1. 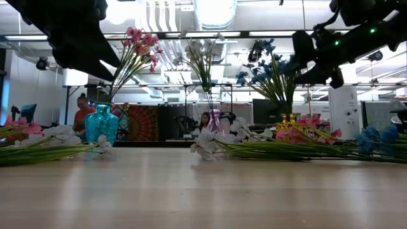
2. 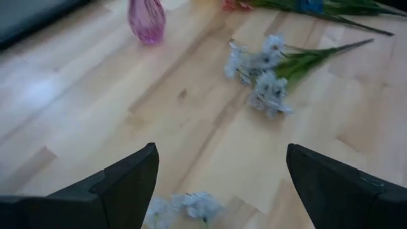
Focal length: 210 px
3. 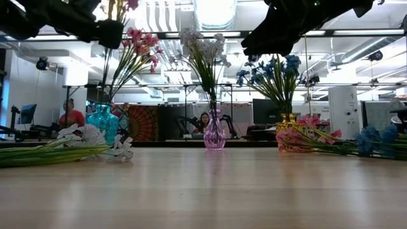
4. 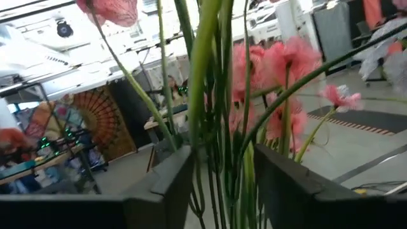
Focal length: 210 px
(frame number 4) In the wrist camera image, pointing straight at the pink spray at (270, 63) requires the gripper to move up.
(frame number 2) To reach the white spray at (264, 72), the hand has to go right.
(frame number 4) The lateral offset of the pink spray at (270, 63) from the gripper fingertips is 32 millimeters right.
